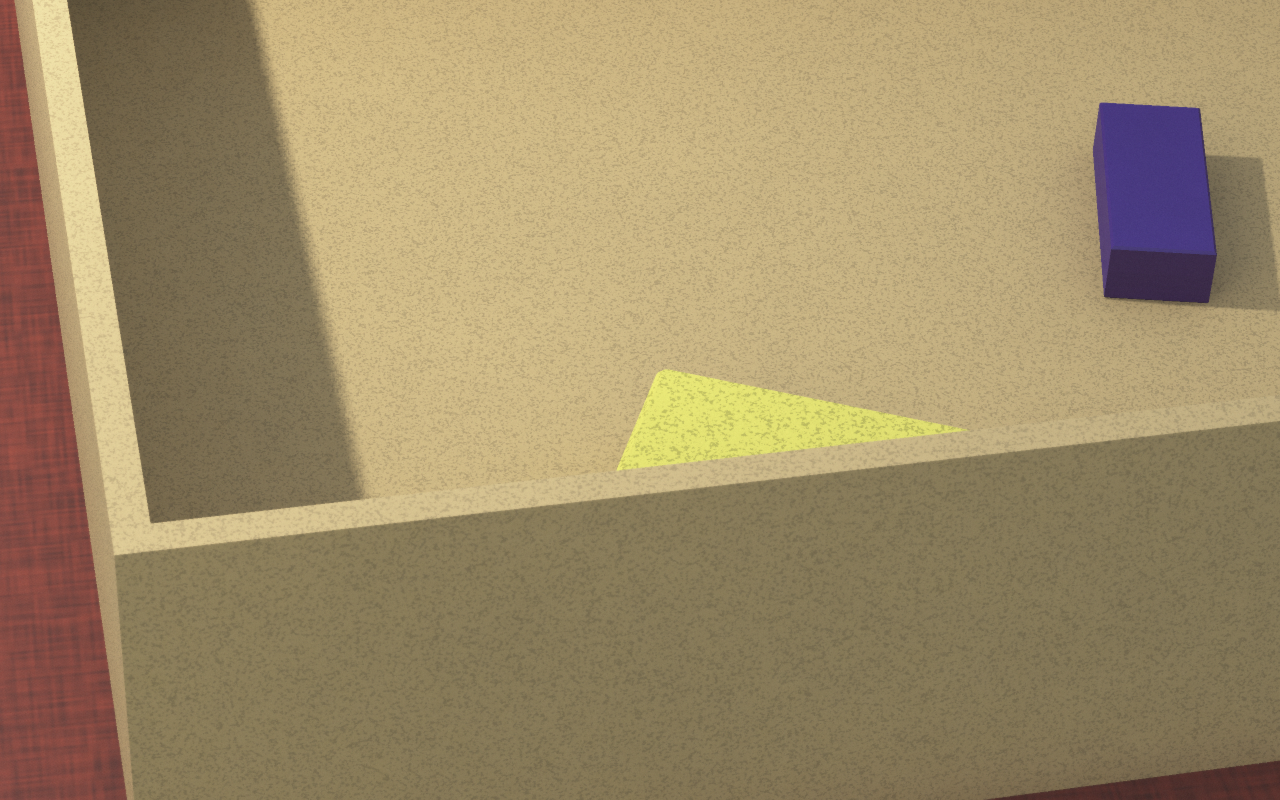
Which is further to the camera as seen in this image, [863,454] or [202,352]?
[202,352]

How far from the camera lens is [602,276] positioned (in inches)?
43.01

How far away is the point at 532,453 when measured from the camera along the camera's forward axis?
1.03 metres

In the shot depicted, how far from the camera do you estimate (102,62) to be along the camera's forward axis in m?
1.17

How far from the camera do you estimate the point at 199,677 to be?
85.5cm

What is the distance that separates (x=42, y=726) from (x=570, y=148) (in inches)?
11.17

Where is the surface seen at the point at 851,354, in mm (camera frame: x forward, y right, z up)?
(1069, 62, 13)

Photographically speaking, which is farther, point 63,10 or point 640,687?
point 63,10

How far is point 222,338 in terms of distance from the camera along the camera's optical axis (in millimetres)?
1065

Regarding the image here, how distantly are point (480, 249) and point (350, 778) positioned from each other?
25.4 cm

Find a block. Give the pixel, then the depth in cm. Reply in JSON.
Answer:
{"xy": [1153, 203], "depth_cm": 109.7}

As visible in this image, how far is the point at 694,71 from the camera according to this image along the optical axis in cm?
117.3

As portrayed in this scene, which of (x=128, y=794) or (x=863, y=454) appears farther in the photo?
(x=128, y=794)

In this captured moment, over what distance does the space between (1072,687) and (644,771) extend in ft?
0.36

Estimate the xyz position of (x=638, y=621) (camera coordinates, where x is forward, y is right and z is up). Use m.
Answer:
(0.873, 0.000, -0.053)

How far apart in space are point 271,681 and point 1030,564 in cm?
18.5

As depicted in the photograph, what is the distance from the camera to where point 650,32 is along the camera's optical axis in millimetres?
1189

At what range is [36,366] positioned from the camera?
1.06m
